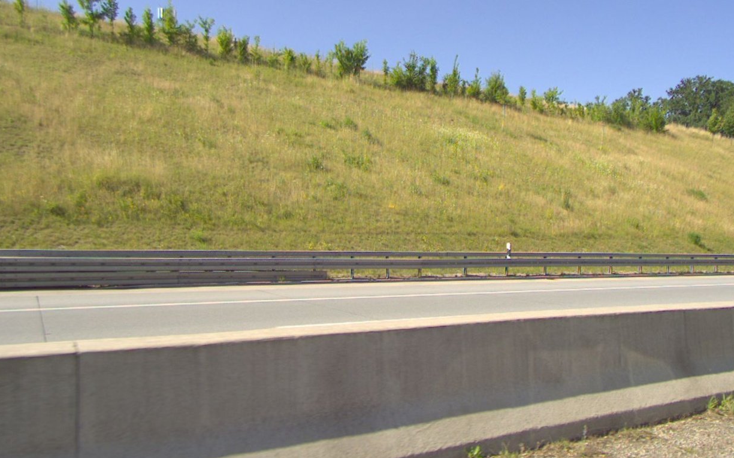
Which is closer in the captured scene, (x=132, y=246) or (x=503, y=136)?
(x=132, y=246)

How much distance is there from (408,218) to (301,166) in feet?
17.9

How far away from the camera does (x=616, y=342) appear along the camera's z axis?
4.85 metres

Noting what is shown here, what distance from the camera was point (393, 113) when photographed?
138 feet

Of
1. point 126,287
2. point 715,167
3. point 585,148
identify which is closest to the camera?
point 126,287

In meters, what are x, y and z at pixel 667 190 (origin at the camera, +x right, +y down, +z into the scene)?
(21.80, -2.68, 42.80)

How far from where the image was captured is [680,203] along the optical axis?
40504 millimetres

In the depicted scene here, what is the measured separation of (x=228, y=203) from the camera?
21.4m

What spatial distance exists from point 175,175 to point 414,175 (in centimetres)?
1204

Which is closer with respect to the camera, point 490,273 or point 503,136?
point 490,273

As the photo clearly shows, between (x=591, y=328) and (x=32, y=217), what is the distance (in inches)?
683

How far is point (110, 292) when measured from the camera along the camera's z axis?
12.3m

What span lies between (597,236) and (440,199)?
856cm

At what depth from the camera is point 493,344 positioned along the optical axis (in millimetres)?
4172

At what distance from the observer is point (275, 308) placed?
1018 cm

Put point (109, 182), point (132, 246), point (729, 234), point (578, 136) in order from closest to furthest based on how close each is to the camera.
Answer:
point (132, 246) → point (109, 182) → point (729, 234) → point (578, 136)

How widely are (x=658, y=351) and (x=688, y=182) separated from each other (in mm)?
49838

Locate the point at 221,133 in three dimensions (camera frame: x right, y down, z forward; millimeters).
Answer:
(-6874, -4334, 27957)

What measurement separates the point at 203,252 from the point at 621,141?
169ft

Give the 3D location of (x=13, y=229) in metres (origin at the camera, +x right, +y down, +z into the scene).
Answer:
(-10.03, 0.00, 16.73)

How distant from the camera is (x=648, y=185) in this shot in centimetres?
4245

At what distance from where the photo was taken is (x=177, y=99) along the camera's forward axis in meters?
30.8
